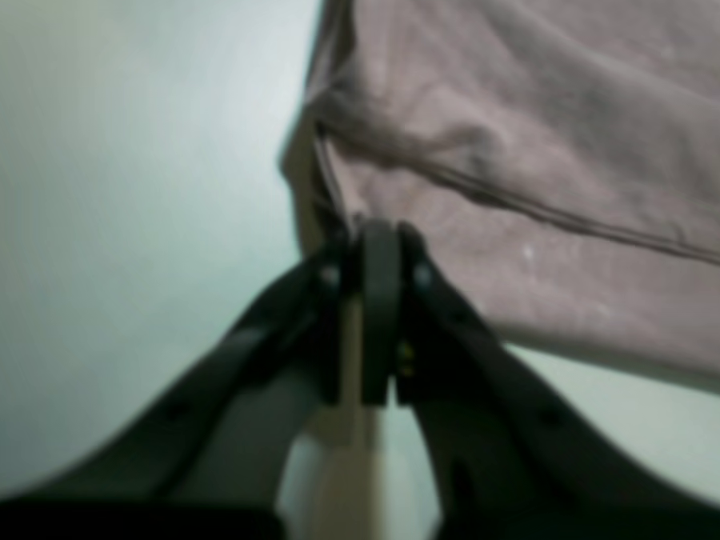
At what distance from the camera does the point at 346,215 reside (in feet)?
0.401

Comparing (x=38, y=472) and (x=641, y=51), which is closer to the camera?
(x=38, y=472)

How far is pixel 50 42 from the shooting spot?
10.6cm

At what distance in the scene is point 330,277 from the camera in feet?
0.321

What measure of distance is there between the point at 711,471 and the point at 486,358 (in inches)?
5.99

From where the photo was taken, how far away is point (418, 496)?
0.125 metres

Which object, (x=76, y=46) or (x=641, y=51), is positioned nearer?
(x=76, y=46)

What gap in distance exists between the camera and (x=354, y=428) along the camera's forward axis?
0.400 ft

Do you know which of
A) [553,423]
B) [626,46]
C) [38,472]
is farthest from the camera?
[626,46]

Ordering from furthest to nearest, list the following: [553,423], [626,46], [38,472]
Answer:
[626,46] > [38,472] > [553,423]

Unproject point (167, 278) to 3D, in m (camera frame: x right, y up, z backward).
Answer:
(-0.048, -0.002, -0.109)

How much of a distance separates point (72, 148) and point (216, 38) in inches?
1.84

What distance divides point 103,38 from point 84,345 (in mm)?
76

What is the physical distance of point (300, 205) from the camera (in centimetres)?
12.1

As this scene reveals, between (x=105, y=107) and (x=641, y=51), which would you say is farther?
(x=641, y=51)

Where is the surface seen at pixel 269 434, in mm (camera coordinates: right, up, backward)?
(-17, -30, -79)

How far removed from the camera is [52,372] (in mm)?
101

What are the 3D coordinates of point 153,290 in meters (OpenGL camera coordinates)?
(-0.051, -0.005, -0.108)

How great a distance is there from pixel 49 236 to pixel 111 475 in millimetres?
75

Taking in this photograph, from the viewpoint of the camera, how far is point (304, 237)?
0.120m

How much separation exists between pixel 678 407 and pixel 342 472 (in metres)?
0.130

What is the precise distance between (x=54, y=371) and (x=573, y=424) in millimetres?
110

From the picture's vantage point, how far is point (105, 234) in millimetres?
107
